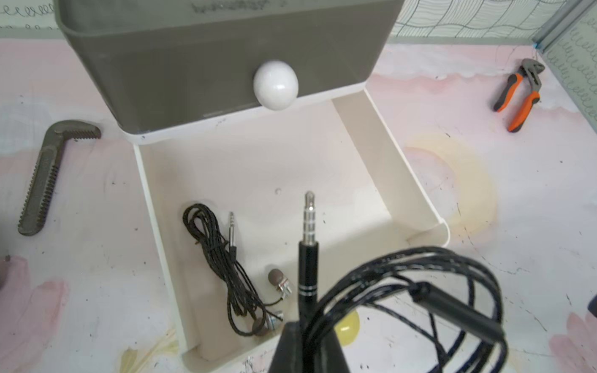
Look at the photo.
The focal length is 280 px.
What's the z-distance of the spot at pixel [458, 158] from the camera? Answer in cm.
The range from the camera to the spot at pixel [458, 158] is 41.5 centimeters.
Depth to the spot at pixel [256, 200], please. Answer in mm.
From the viewpoint of this photo, the spot at pixel [256, 200] is 253 millimeters away.
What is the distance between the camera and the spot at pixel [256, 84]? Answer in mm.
Seen from the camera, the spot at pixel [256, 84] lies at a depth of 175 millimeters.
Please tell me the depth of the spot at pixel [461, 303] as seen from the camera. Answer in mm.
The distance between the lens and the spot at pixel [461, 303] is 82 millimeters.
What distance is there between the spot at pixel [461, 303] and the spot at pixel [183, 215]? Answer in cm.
A string stretched from the spot at pixel [461, 303] to the spot at pixel [183, 215] would measure 20.9 centimeters.
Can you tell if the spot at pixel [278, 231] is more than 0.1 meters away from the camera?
Yes.
